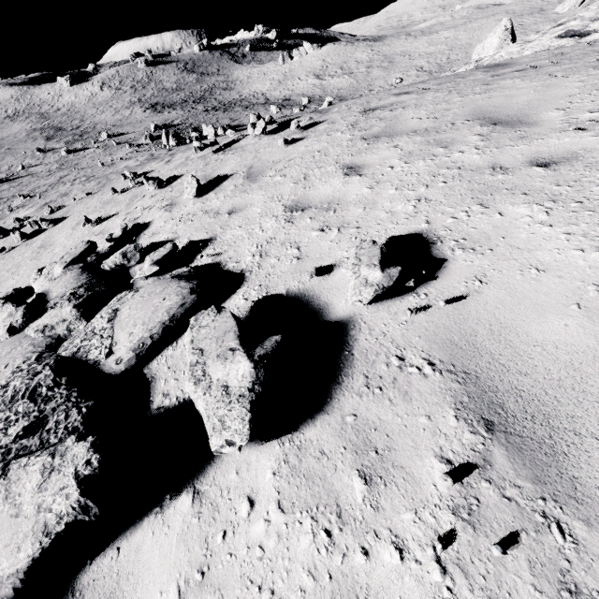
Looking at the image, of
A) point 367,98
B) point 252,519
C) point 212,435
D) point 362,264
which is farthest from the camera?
point 367,98

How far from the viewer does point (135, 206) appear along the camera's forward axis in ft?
25.5

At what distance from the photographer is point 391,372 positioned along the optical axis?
2037 mm

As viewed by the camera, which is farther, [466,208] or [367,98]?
[367,98]

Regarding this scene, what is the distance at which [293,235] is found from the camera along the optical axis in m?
3.81

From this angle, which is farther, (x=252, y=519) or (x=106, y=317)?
(x=106, y=317)

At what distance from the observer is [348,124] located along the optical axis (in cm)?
630

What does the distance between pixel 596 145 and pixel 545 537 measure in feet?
11.7

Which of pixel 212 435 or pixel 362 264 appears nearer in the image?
pixel 212 435

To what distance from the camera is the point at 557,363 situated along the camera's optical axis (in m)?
1.72

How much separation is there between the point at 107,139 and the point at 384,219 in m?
51.9

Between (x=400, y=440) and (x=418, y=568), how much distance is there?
555 mm

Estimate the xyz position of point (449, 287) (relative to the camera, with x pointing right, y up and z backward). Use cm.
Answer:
(119, 9, -236)

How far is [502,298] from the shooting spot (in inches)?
84.3

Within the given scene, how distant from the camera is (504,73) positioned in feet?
18.7

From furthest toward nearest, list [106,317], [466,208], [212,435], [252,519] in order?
[106,317]
[466,208]
[212,435]
[252,519]

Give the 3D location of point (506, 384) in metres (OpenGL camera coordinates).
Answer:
(1.20, -0.49, -1.74)

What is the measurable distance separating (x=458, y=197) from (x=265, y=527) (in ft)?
10.9

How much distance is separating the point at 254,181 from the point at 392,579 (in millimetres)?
5835

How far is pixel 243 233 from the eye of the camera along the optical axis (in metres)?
4.40

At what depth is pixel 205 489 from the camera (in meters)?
1.98

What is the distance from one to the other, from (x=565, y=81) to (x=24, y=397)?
762cm

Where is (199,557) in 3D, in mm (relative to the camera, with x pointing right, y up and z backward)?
(-570, -1474, -1712)
